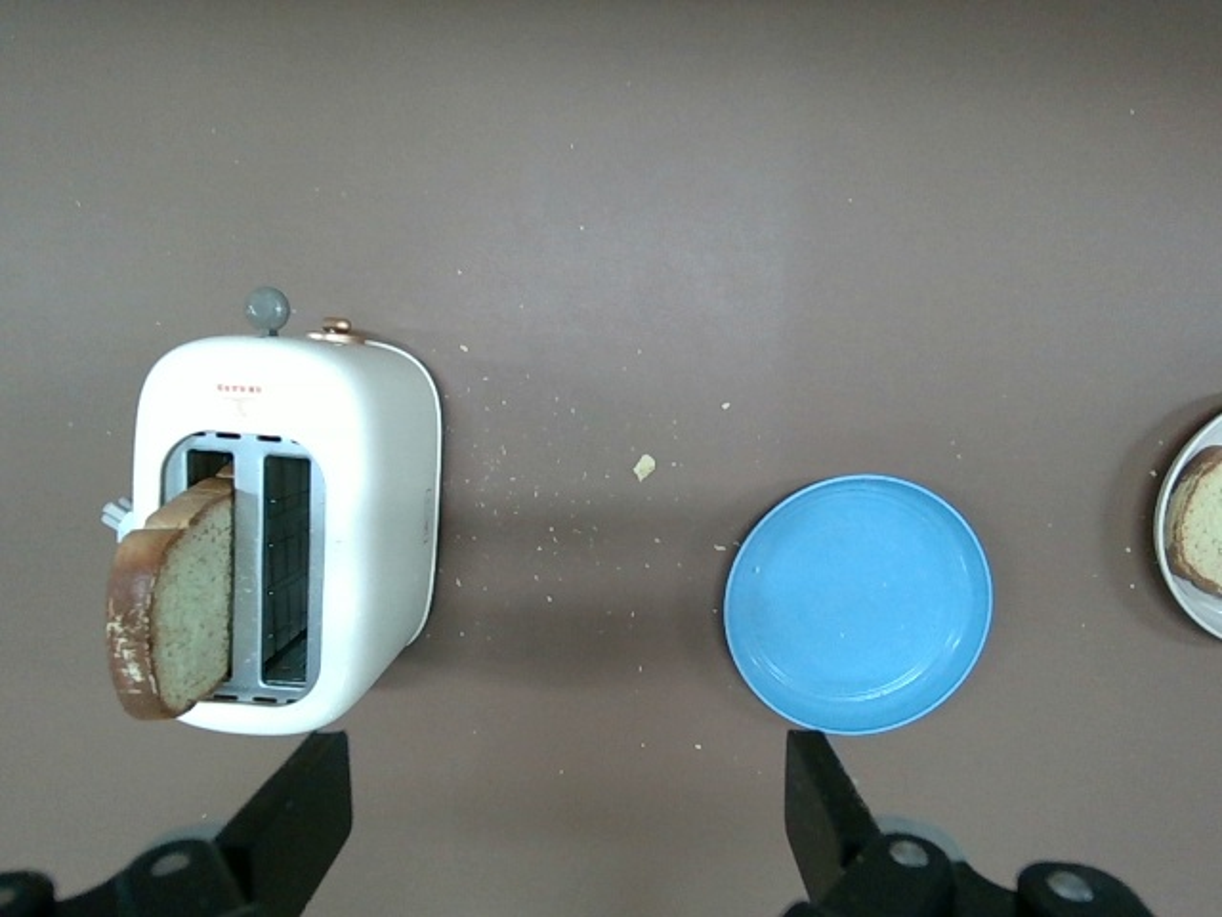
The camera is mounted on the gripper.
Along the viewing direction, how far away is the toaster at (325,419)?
The distance from the camera to the toaster at (325,419) is 38.6 centimetres.
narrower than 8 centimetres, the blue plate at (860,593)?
no
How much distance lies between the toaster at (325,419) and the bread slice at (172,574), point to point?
The actual distance between the toaster at (325,419) and the bread slice at (172,574) is close to 10.2 centimetres.
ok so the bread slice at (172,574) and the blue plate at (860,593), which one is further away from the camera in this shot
Seen from the camera, of the bread slice at (172,574) and the blue plate at (860,593) the further one is the blue plate.
